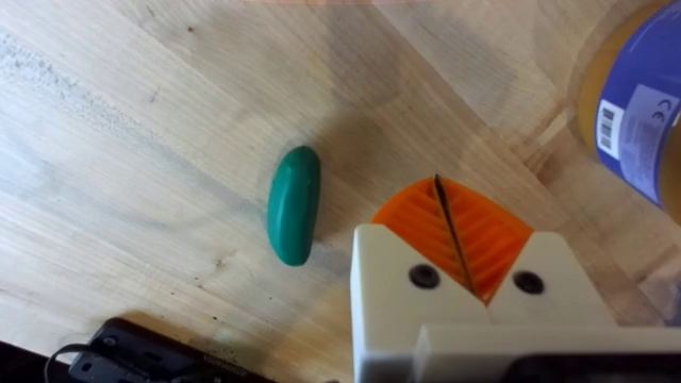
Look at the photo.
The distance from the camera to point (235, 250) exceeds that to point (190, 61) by 0.059m.
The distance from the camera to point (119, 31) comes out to 0.204m.
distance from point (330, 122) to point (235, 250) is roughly 0.113m
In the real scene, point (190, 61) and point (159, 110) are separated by 0.035m, point to point.
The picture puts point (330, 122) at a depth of 0.242m.
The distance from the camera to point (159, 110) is 0.225m.
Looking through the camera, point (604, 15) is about 0.234m away.
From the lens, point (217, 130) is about 0.235m away.
